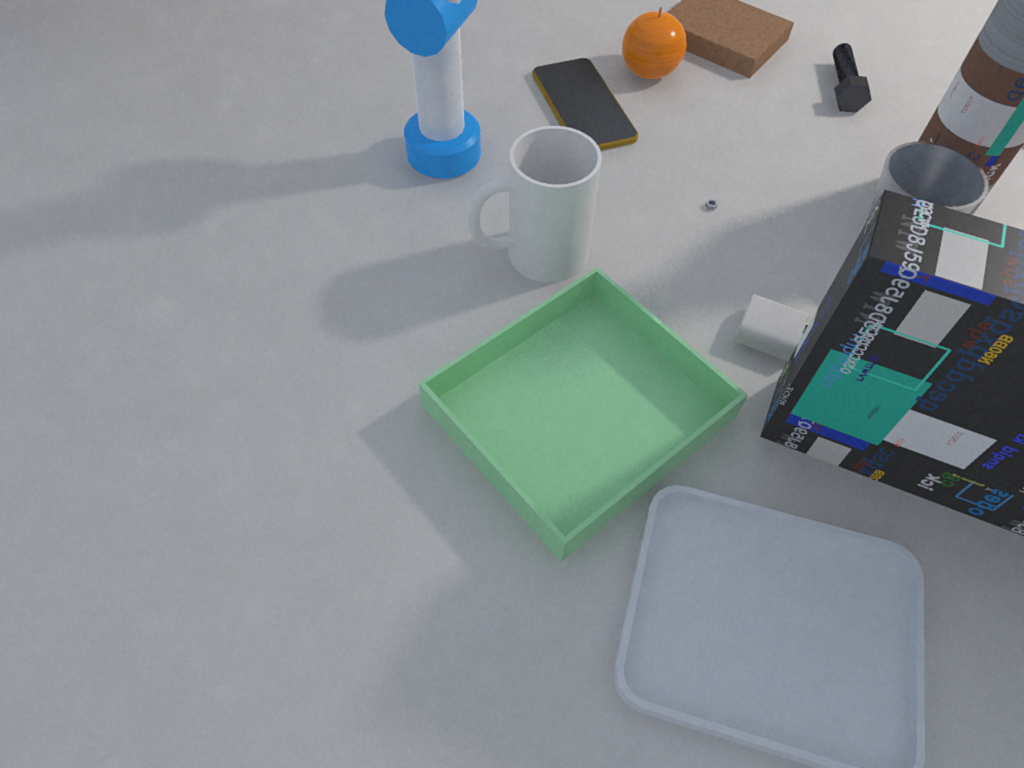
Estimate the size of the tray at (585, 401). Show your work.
True size ≈ 16.6 cm
Endpoints: (517, 318), (654, 484)
Size in the image = √((654 − 517)² + (484 − 318)²) = 215 px
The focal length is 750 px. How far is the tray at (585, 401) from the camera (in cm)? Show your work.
Distance from the camera = focal length × true size ÷ size in the image = 750 × 16.6 ÷ 215 = 57.9 cm
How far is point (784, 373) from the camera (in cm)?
56.2
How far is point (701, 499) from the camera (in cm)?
52.3
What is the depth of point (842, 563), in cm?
50.5
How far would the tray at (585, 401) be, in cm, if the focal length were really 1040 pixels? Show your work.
Distance from the camera = focal length × true size ÷ size in the image = 1040 × 16.6 ÷ 215 = 80.3 cm
